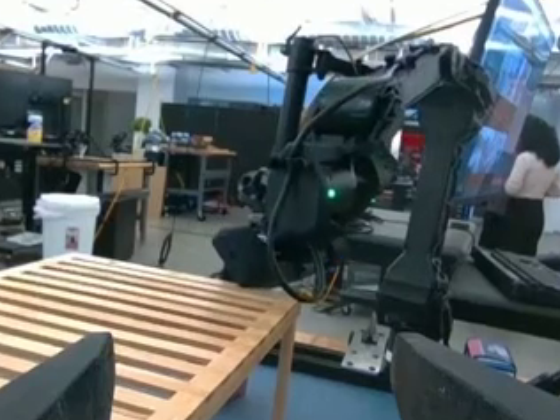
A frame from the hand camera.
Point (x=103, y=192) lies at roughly 4.67 metres from the camera.
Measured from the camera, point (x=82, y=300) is 0.43 metres away.
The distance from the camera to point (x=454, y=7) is 5.05 metres.
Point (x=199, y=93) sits 5.32 metres from the camera.
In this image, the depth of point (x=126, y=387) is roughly 0.30 metres.
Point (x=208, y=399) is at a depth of 0.30 metres.
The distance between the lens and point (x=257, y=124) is 5.38 metres.
